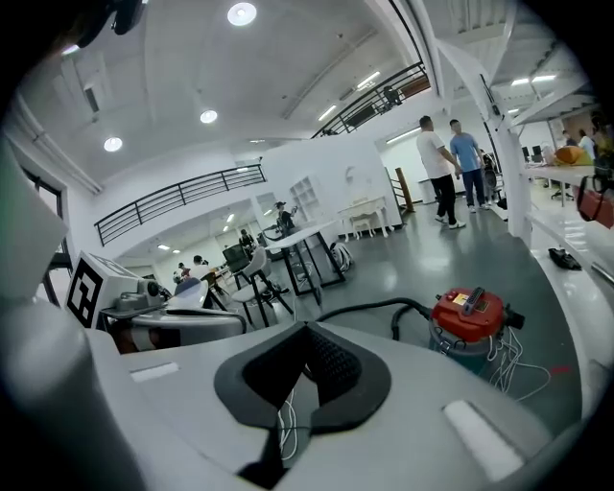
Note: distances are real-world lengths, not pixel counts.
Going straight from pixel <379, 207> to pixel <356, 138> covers 5.1 feet.
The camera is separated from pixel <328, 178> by 11.0 feet.
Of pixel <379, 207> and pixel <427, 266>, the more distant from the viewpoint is pixel <379, 207>.
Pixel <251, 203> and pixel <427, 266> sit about 17.2 feet from each other.
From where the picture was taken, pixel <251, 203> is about 16.2 feet away.
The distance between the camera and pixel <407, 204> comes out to 11.4 feet.
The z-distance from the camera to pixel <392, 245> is 7.1 feet.
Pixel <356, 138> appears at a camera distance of 8.2 feet.
